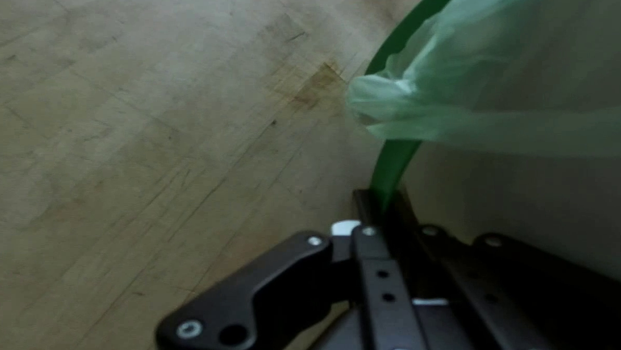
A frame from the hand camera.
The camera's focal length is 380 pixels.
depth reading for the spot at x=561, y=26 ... 3.9 inches
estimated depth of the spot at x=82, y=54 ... 7.6 inches
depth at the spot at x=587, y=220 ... 4.2 inches
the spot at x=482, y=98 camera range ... 4.5 inches
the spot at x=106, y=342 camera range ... 6.0 inches
